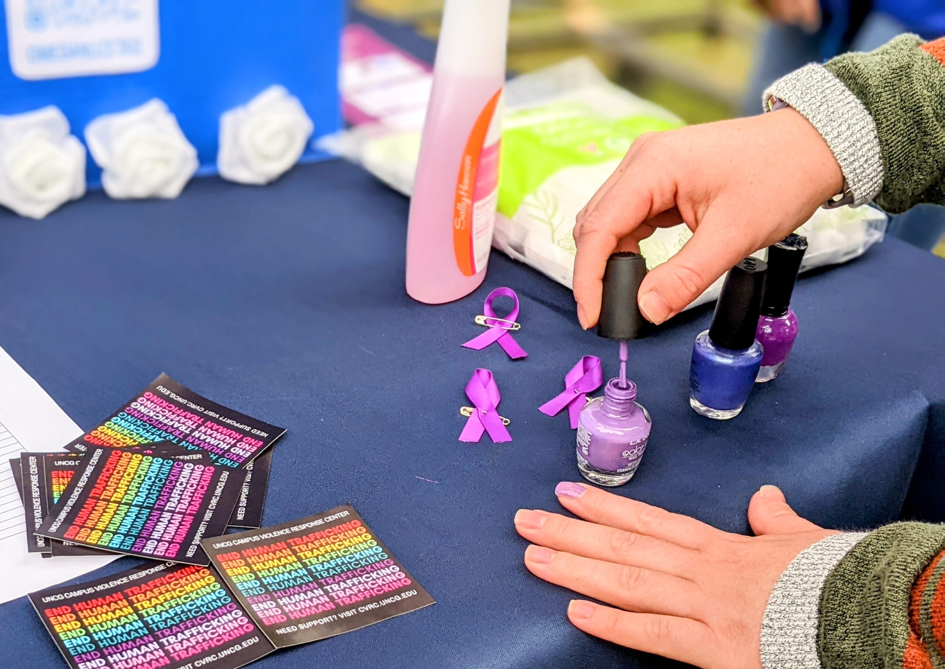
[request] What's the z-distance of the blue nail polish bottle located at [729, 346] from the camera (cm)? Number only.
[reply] 67.9
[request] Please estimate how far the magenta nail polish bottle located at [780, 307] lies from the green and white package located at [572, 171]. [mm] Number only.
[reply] 158
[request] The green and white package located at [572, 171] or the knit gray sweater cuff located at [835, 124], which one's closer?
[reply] knit gray sweater cuff
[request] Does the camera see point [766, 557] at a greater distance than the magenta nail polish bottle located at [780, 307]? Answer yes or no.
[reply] no
